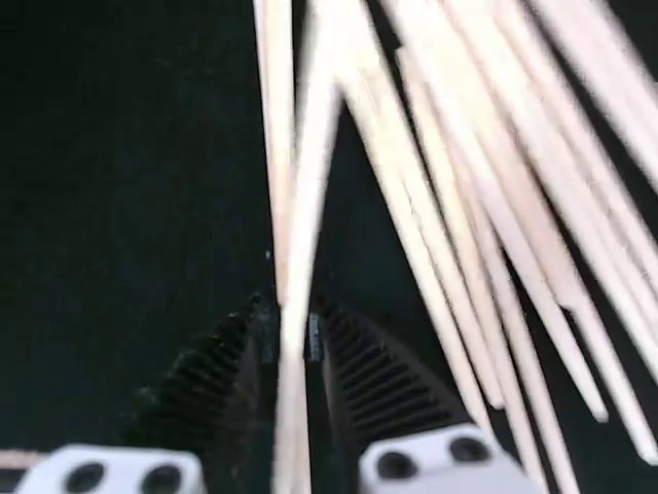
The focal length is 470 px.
lens-to-chopstick at pixel <306, 206> distance: 4.7in
the spot at pixel <101, 304> depth estimate: 5.1in
depth to the spot at pixel <87, 221>: 4.8in
shallower of the spot at pixel <640, 416> and the spot at pixel <172, 257>: the spot at pixel <172, 257>
direct distance the spot at pixel <640, 416>–the chopstick at pixel <306, 206>: 5.5in
